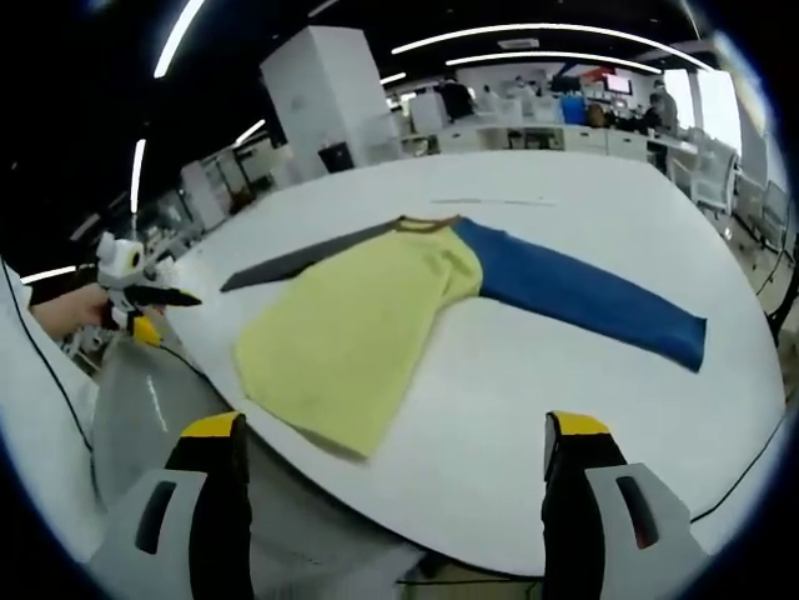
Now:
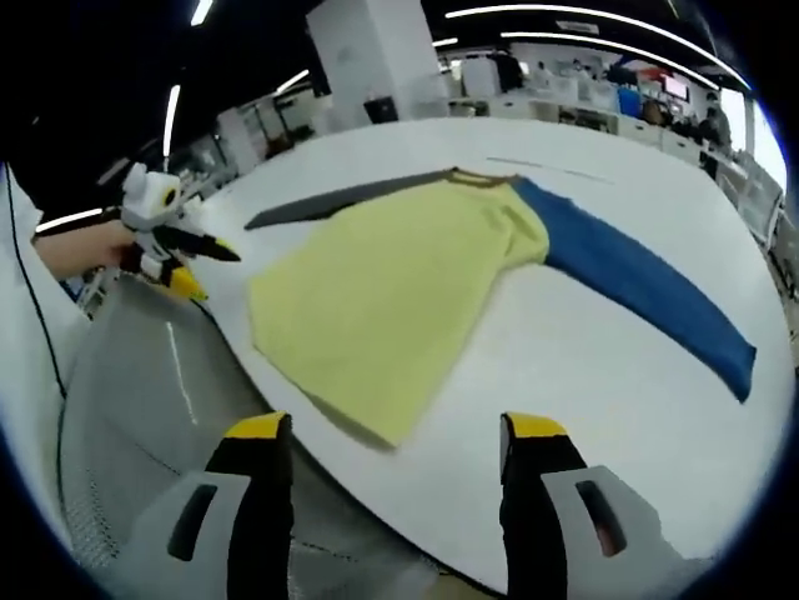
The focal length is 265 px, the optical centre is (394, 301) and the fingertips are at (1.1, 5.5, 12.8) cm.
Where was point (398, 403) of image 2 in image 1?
[365, 424]
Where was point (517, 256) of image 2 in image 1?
[453, 294]
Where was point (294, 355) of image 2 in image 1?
[279, 398]
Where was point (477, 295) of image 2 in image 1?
[420, 333]
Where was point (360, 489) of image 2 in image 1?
[346, 496]
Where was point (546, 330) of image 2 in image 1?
[482, 352]
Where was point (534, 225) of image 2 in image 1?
[470, 262]
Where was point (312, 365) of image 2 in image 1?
[295, 404]
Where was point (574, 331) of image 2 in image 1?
[508, 349]
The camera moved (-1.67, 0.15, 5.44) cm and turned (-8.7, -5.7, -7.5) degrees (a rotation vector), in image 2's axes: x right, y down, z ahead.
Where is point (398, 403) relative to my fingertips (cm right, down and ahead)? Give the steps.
In image 1: (365, 424)
Lens distortion: too large to triangulate
Depth ≈ 17.2 cm
Right of the camera ≈ 0.2 cm
Down from the camera ≈ 7.0 cm
From the fingertips = (right, down, depth) - fingertips = (0.2, 7.0, 17.2) - (1.1, 5.5, 12.8) = (-0.9, 1.5, 4.4) cm
Between the fingers? no
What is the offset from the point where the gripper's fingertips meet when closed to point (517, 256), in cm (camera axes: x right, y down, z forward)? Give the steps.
In image 1: (453, 294)
Lens distortion: too large to triangulate
Depth ≈ 24.0 cm
Right of the camera ≈ 12.1 cm
Down from the camera ≈ -4.4 cm
From the fingertips = (right, down, depth) - fingertips = (12.1, -4.4, 24.0) - (1.1, 5.5, 12.8) = (11.0, -9.9, 11.2) cm
Between the fingers? no
